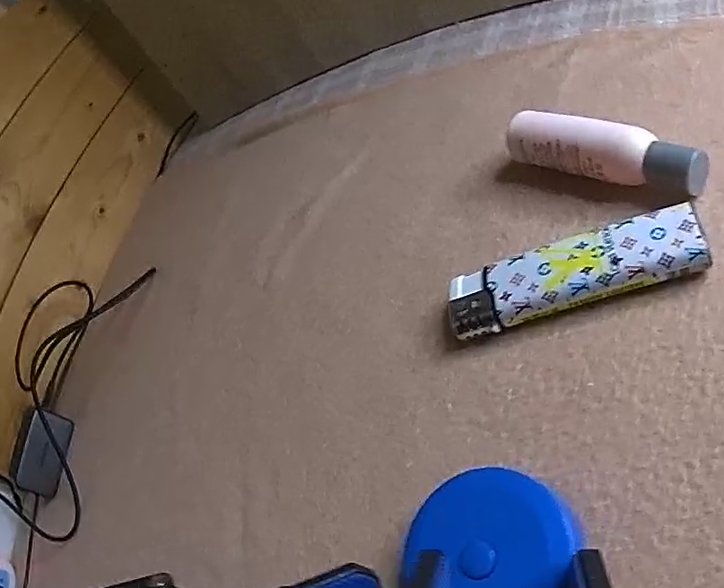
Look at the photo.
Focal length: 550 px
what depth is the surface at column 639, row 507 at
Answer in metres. 0.117
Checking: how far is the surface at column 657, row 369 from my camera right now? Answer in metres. 0.132
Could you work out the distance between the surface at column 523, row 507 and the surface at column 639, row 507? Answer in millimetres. 30
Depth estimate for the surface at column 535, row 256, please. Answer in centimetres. 16.6
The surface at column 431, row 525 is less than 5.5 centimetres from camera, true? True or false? False.
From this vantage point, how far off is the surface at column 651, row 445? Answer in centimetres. 12.2
